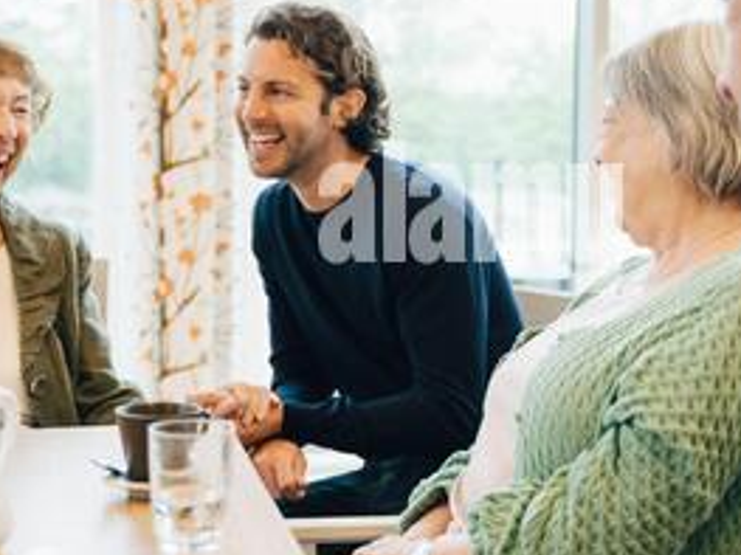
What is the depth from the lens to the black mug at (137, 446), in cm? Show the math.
Opposite edges: (115, 414), (207, 414)
Real span across the view ≈ 10.2 cm
Span in pixels = 207 − 115 = 92 px
Focal length ≈ 1390 px
Distance from the camera = focal length × real span ÷ span in pixels = 1390 × 10.2 ÷ 92 = 154.1 cm
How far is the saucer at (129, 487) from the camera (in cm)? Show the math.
Opposite edges: (105, 482), (149, 493)
Real span across the view ≈ 5.0 cm
Span in pixels = √((149 − 105)² + (493 − 482)²) = 45 px
Distance from the camera = focal length × real span ÷ span in pixels = 1390 × 5.0 ÷ 45 = 154.4 cm
